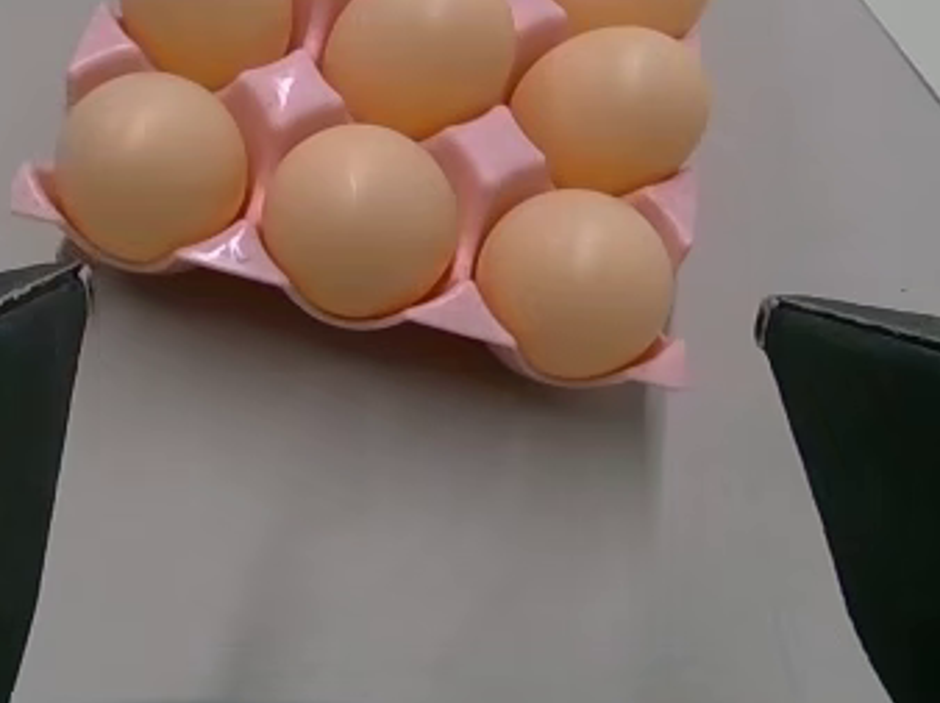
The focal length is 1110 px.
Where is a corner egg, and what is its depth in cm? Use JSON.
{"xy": [154, 165], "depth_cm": 20.7}
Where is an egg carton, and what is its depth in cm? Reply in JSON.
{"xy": [285, 101], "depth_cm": 23.2}
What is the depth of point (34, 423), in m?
0.085
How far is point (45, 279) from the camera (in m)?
0.093
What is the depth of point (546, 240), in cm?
21.3
